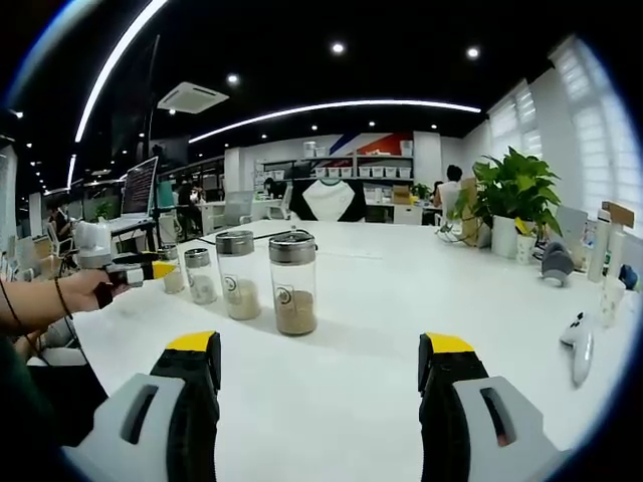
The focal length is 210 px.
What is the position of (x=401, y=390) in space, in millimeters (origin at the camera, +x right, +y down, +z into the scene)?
(77, 141, 153)

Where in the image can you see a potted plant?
(517, 191)

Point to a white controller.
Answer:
(581, 346)

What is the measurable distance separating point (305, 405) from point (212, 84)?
340.4 cm

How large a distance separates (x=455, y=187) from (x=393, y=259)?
2263 millimetres

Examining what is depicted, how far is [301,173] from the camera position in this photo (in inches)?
150.78

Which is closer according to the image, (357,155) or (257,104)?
(257,104)

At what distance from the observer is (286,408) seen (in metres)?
0.140

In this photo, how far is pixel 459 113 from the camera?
325.0 cm

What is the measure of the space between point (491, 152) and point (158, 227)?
16.529 ft

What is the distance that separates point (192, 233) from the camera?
393.9 cm

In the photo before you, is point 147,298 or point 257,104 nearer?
point 147,298

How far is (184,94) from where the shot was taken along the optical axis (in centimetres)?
202.0

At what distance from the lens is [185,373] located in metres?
0.060

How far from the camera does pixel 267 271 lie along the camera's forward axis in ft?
1.522

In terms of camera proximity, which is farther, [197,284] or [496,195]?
[496,195]

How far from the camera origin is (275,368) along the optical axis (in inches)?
7.51

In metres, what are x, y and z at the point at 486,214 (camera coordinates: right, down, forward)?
(0.551, -0.086, 0.536)

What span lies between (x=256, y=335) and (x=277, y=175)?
218.55 inches
